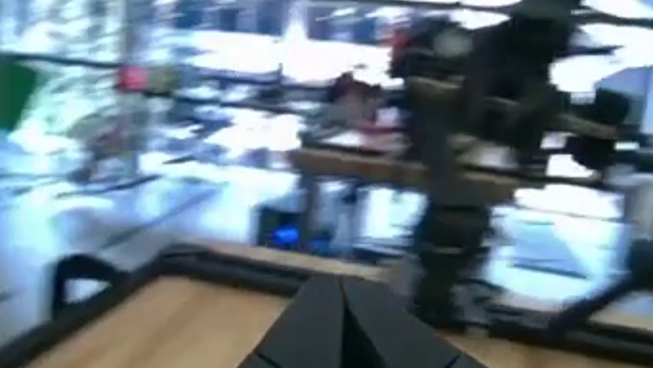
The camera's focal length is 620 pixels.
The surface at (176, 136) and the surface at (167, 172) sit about 0.28 m from each other.
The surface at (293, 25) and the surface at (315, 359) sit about 4.30 m from each other.
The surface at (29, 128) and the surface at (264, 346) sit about 4.91 m from each other.
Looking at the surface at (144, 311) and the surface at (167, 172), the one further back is the surface at (167, 172).
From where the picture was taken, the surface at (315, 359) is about 0.07 m away.
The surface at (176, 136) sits 4.33 m from the camera.
